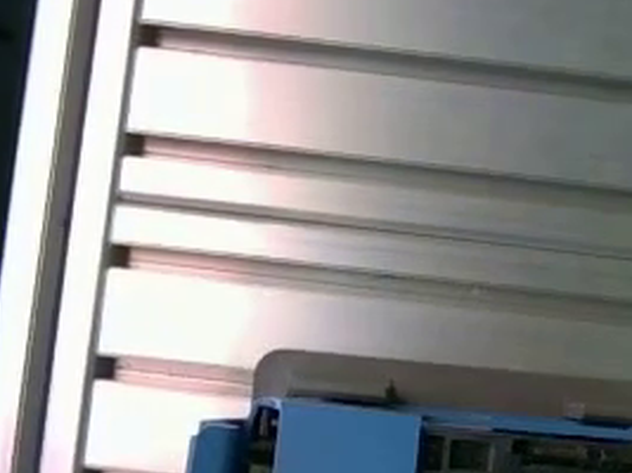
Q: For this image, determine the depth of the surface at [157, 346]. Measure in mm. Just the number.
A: 339
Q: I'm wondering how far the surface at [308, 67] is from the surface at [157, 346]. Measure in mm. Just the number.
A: 113
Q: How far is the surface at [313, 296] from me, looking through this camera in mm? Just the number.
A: 334
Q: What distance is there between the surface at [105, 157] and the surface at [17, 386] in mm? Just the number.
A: 86
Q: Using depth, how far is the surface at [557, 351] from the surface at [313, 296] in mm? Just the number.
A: 88
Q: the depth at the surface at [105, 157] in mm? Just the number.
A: 350
